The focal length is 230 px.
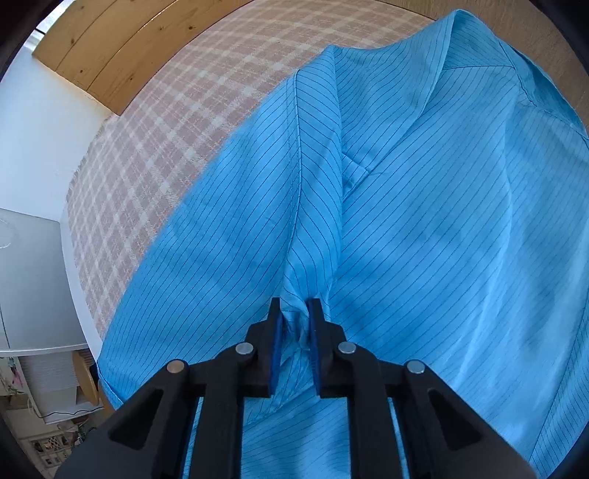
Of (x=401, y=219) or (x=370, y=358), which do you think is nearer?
(x=370, y=358)

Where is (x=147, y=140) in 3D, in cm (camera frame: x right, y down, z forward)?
(-14.7, -10.4, 17.0)

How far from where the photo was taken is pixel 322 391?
0.064 meters

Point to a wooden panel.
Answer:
(110, 48)

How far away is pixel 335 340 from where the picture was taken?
0.272 feet

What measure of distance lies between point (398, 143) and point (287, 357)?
0.132m

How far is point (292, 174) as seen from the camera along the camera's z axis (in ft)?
0.381

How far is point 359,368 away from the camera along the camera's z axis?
67 mm

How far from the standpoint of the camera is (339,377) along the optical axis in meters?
0.067

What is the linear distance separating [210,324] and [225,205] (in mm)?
75

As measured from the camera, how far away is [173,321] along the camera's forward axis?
13.7 centimetres

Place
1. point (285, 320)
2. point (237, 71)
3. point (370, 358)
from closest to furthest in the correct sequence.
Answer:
point (370, 358) → point (285, 320) → point (237, 71)

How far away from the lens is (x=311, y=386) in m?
0.104

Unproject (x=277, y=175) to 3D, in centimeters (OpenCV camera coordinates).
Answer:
(-1.0, -3.8, 11.9)

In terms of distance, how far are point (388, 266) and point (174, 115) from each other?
0.704 ft

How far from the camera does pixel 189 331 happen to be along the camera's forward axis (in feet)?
0.436

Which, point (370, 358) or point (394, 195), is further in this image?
point (394, 195)

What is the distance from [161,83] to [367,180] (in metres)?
0.267
